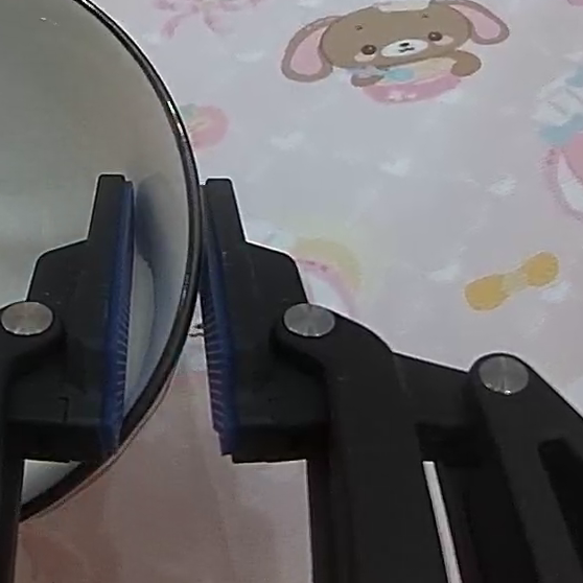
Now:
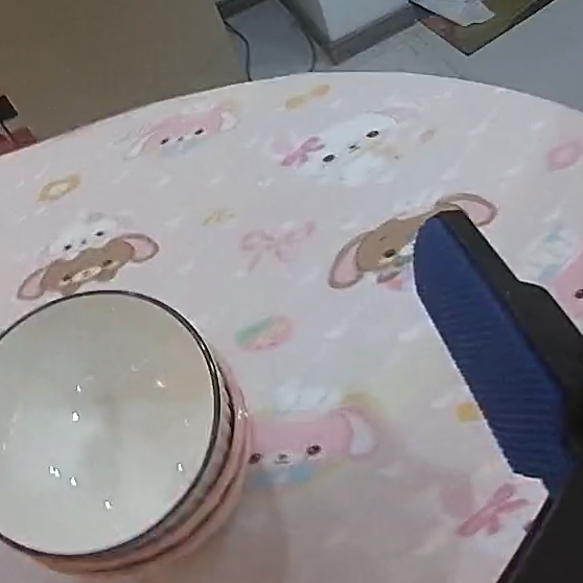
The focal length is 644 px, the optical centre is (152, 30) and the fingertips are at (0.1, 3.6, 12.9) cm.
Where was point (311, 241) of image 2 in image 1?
[257, 12]
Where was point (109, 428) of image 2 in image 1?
out of view
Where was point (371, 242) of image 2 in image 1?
[342, 30]
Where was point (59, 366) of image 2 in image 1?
out of view
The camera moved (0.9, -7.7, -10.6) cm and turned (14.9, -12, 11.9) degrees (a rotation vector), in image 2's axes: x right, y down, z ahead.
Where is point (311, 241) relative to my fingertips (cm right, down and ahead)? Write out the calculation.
Match in image 1: (257, 12)
Lens distortion: too large to triangulate
Estimated depth ≈ 34.8 cm
Right of the camera ≈ 9.2 cm
Down from the camera ≈ 12.2 cm
From the fingertips = (right, down, depth) − fingertips = (9.2, 12.2, 34.8) − (0.1, 3.6, 12.9) = (9.1, 8.6, 21.9) cm
If I closed now, would that point be between the fingertips? no
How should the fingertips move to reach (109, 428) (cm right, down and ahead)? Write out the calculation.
Match in image 1: out of view, so can't triangulate
Estimated depth ≈ 22.3 cm
Right of the camera ≈ -1.7 cm
Down from the camera ≈ 16.1 cm
From the fingertips = (right, down, depth) − fingertips = (-1.7, 16.1, 22.3) − (0.1, 3.6, 12.9) = (-1.8, 12.5, 9.4) cm
If I closed now, would that point be between the fingertips? no
